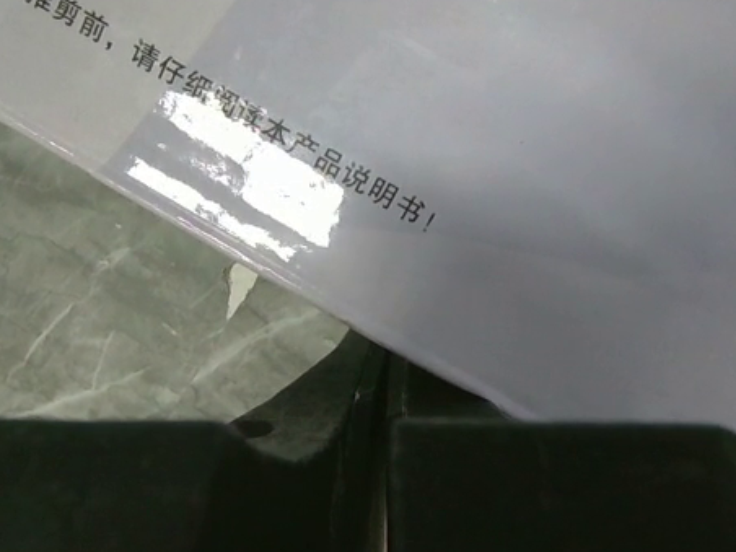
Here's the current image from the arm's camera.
Can you tell how far the point at (546, 292) is from the camera? [centimeters]
=> 11.4 centimetres
Is the point at (689, 398) nearer to the point the photo was taken from than the point at (197, 349)? Yes or no?
=> Yes
How far from the camera would you say the point at (461, 500) is? [centimeters]
=> 3.2 centimetres
I need to know if the point at (101, 145) is closer than 5 centimetres to the camera. Yes or no?
=> No
